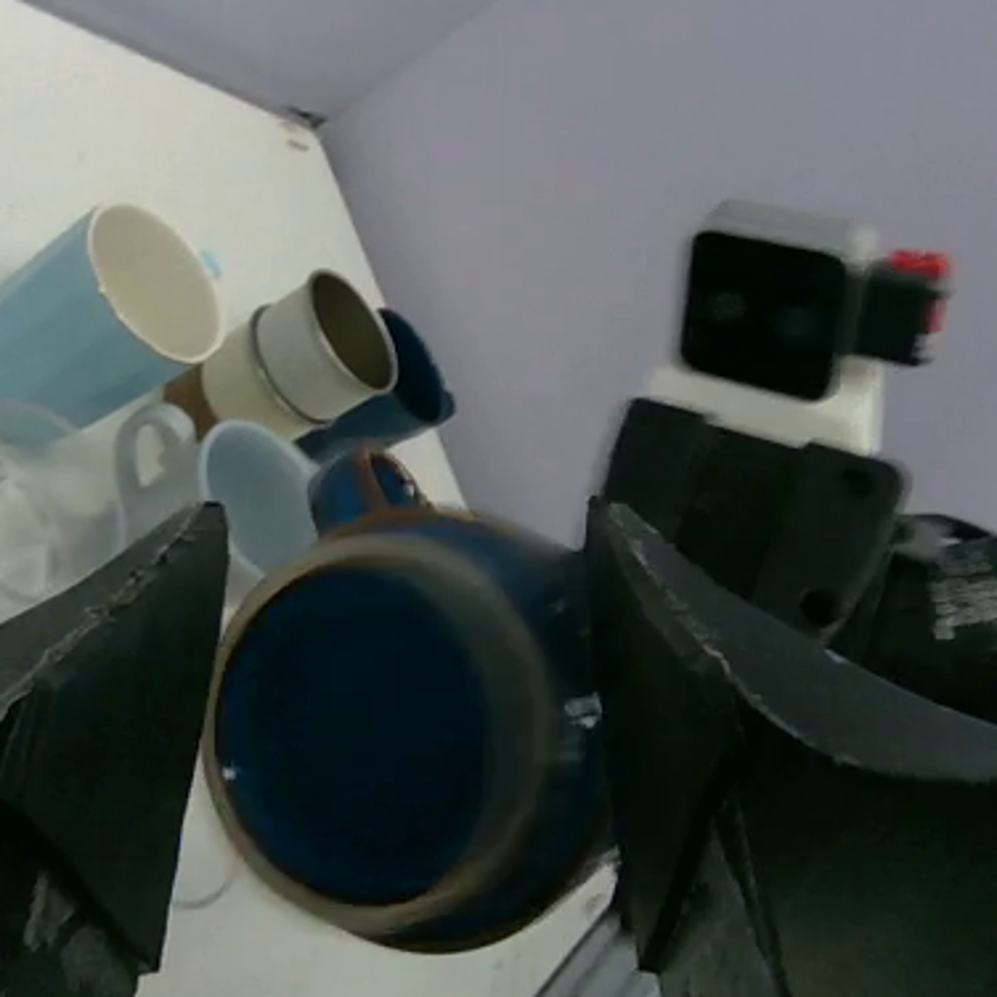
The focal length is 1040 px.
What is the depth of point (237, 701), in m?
0.126
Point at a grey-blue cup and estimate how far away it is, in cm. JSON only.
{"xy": [110, 314], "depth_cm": 43.2}
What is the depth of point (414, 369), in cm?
75.2
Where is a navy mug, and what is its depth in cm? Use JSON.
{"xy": [404, 738], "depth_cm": 12.4}
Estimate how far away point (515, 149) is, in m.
0.947
